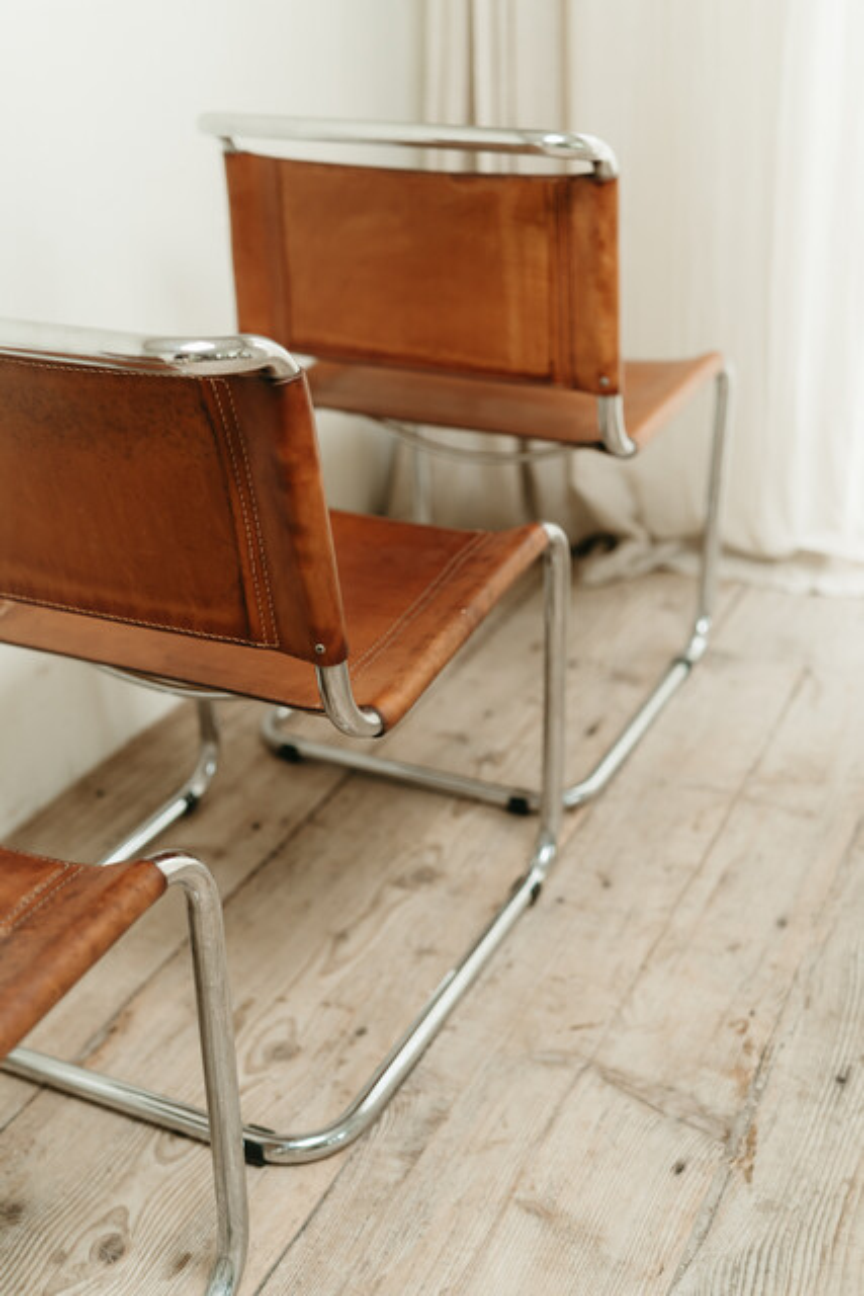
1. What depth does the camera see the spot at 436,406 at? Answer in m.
I'd say 2.928 m.
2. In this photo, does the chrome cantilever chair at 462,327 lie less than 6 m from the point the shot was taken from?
Yes.
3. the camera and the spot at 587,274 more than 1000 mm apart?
Yes.
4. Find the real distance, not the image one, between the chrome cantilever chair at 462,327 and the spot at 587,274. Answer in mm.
Around 201 mm.
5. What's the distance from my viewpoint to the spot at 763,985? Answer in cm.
About 264.5 cm from the camera.
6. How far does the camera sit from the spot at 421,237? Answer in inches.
108.8 in or so.
